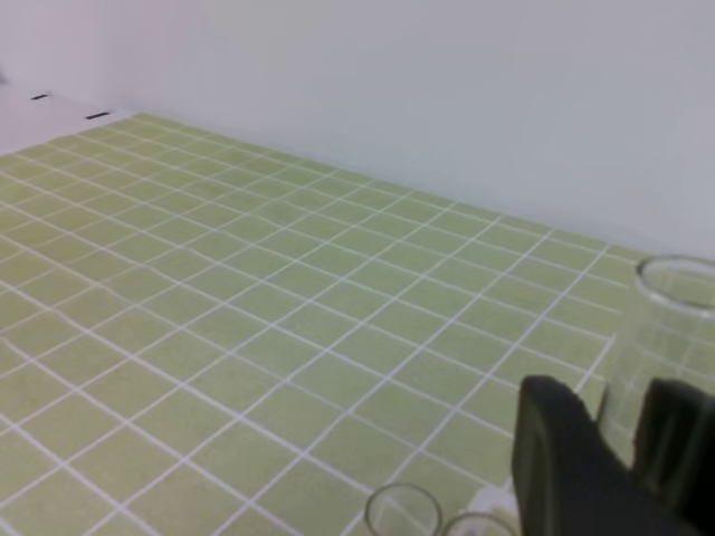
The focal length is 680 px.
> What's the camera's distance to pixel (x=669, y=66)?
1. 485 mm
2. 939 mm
1. 485 mm
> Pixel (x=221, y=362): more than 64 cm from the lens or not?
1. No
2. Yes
1. No
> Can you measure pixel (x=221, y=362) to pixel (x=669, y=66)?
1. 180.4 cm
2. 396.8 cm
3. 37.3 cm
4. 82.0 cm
3. 37.3 cm
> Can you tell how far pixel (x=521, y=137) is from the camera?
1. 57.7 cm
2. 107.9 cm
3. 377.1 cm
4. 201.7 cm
1. 57.7 cm
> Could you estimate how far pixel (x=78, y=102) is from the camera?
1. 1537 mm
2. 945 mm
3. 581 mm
2. 945 mm
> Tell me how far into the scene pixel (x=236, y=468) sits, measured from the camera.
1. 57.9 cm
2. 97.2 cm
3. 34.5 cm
3. 34.5 cm
